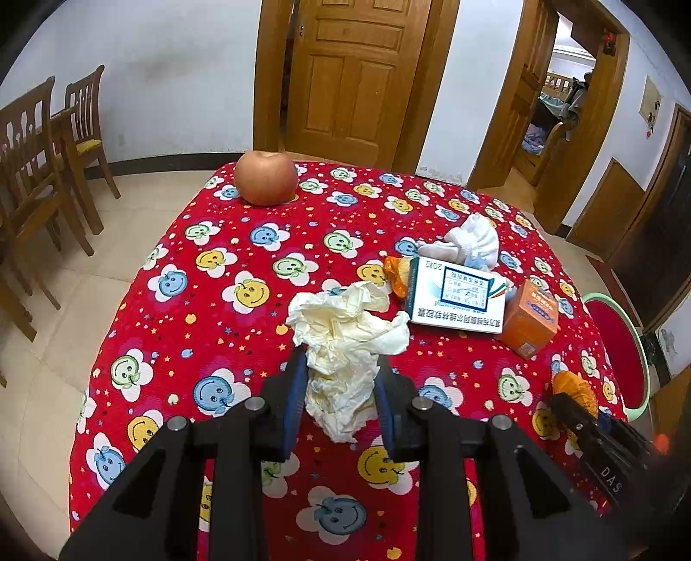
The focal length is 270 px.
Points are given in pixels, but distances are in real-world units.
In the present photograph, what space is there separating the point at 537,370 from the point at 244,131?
5.433 ft

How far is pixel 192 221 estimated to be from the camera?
254 millimetres

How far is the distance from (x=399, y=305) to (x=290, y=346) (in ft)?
0.311

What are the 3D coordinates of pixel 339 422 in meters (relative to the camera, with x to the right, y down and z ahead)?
(-0.001, 0.059, 0.104)

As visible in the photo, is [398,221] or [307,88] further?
[307,88]

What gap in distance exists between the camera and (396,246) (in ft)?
0.888

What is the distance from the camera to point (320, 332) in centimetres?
11.2

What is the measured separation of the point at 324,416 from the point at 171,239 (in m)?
0.232

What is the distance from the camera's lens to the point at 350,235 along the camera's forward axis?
27.1cm

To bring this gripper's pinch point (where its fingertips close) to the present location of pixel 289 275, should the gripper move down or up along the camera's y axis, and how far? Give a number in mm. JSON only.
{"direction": "up", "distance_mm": 44}

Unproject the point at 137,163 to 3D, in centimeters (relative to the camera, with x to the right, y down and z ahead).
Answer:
(-149.9, -89.8, 135.9)

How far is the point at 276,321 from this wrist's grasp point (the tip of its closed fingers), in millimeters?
78

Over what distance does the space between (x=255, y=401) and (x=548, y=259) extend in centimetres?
43.3

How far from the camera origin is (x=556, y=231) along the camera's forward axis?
161.8 centimetres

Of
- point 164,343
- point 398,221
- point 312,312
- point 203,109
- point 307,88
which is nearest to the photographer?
point 312,312

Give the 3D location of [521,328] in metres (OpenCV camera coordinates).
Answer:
(0.149, 0.036, 0.182)

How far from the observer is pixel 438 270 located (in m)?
0.189

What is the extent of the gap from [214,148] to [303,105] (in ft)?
2.118

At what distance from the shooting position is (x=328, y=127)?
5.036ft

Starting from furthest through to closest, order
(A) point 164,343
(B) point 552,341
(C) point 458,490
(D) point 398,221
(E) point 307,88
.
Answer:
(E) point 307,88, (D) point 398,221, (B) point 552,341, (A) point 164,343, (C) point 458,490

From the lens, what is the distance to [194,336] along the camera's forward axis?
0.169 m

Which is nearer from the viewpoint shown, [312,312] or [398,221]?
[312,312]

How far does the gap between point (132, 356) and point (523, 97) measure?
2.384m

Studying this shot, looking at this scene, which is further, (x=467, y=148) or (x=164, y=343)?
(x=467, y=148)

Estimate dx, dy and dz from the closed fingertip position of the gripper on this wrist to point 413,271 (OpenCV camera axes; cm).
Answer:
(5.2, -4.5, 6.0)

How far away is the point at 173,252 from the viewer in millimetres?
217

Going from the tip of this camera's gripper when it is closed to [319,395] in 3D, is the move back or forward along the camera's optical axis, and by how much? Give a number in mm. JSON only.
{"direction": "back", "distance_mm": 22}
